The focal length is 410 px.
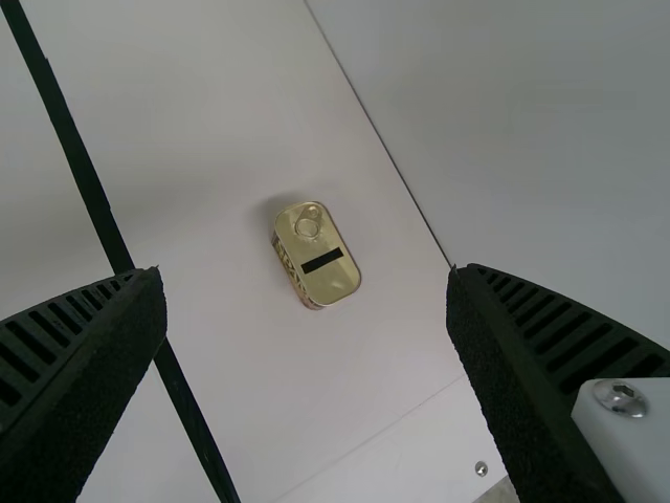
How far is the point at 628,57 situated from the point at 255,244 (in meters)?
0.330

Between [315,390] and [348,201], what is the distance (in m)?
0.202

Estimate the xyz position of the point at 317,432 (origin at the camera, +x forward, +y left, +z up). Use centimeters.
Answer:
(38.8, 1.7, -17.1)

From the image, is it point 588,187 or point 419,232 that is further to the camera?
point 419,232

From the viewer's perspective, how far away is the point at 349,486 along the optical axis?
38.1 cm

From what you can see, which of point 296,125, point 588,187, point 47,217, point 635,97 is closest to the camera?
point 635,97

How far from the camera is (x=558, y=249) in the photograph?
0.341m

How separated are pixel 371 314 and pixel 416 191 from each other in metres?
0.153

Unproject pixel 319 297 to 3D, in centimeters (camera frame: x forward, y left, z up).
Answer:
(37.6, 1.4, -4.2)

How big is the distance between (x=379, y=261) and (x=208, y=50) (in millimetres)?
308

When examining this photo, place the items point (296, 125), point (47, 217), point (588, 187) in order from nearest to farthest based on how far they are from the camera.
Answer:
point (588, 187), point (47, 217), point (296, 125)

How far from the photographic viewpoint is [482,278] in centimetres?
10.4

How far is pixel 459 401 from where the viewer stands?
42.9 cm

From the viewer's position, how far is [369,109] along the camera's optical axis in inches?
19.48

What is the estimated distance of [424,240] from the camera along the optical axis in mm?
470

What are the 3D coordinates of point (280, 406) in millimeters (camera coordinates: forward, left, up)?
(386, 52, -146)

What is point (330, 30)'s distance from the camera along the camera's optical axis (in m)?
0.499

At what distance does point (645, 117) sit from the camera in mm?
246

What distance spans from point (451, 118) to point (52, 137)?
387 millimetres

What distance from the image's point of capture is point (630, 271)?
0.961 feet

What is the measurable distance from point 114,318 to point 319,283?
0.293 m

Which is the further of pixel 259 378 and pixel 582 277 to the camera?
pixel 259 378

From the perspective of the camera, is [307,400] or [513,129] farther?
[307,400]
